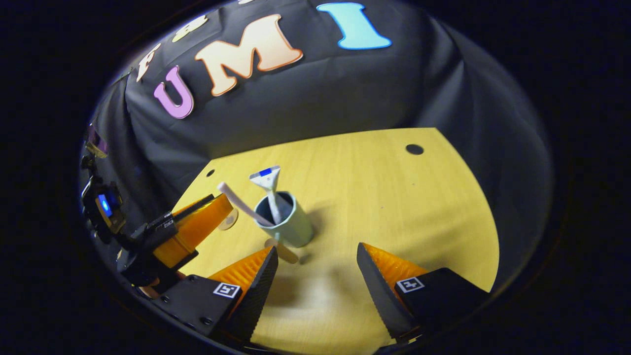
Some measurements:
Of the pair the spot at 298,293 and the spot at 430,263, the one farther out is the spot at 298,293.
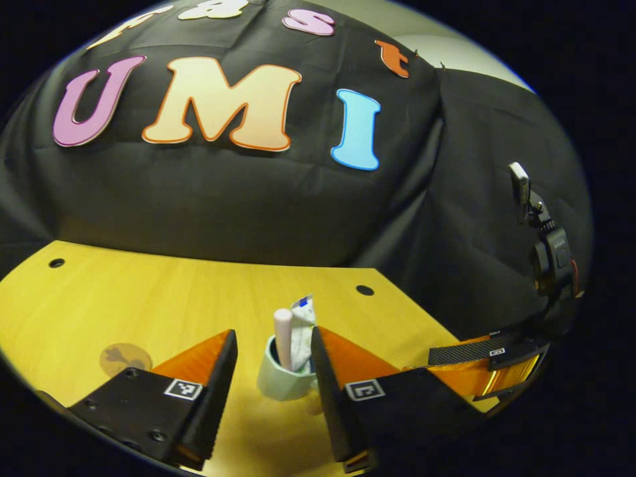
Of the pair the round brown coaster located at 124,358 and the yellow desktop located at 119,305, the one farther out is the yellow desktop.
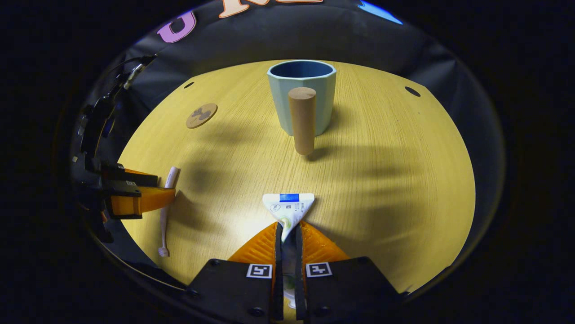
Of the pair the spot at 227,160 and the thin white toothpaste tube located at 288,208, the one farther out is the spot at 227,160.
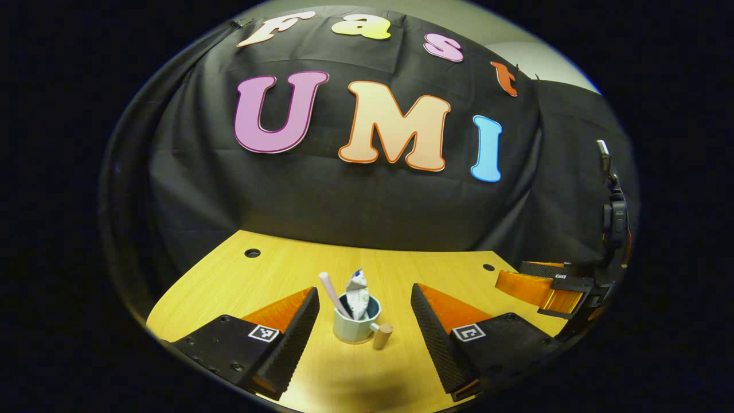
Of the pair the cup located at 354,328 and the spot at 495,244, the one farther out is the spot at 495,244.
